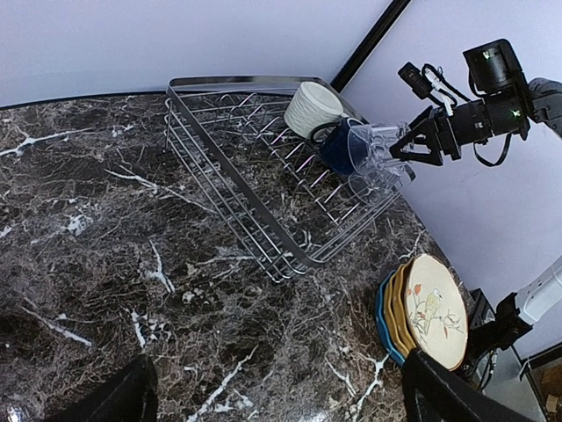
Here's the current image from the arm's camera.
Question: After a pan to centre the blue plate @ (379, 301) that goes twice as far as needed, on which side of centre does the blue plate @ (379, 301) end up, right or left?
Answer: left

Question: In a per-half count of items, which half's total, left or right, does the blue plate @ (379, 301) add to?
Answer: right

